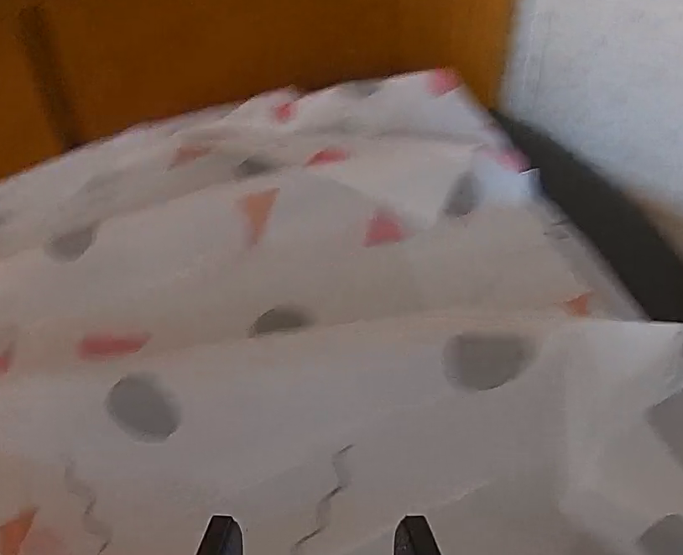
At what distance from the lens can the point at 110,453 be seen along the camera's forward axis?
0.638 feet

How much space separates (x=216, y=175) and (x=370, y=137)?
0.101m

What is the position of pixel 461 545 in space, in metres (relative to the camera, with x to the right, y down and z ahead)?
(0.047, 0.100, 0.174)

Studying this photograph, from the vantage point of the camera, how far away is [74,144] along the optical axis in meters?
0.341

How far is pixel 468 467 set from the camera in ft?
0.615

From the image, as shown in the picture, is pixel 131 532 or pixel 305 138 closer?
pixel 131 532

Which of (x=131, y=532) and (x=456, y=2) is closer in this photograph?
(x=131, y=532)

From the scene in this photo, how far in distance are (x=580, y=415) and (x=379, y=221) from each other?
0.155 m

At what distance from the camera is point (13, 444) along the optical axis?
201 mm

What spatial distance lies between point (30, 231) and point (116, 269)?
0.105 meters

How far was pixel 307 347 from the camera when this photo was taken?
18.5cm

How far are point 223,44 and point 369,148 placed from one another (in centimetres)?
14.0

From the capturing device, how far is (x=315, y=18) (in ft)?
1.166

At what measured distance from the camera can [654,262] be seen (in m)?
0.300

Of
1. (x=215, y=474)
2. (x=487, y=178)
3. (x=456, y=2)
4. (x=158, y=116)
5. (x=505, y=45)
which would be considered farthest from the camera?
(x=505, y=45)

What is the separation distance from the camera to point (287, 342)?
18.7 centimetres

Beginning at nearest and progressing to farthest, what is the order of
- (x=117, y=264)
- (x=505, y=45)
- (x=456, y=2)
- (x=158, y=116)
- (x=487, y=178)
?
1. (x=117, y=264)
2. (x=487, y=178)
3. (x=158, y=116)
4. (x=456, y=2)
5. (x=505, y=45)

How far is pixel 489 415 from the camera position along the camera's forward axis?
17.9 centimetres

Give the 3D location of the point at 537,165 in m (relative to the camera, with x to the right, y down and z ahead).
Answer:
(0.145, -0.089, 0.364)

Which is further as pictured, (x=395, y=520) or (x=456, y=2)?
(x=456, y=2)

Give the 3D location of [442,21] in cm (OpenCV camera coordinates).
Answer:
(8.5, -22.1, 39.5)

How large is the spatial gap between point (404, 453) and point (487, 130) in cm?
22.9

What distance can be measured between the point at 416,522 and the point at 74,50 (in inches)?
13.78
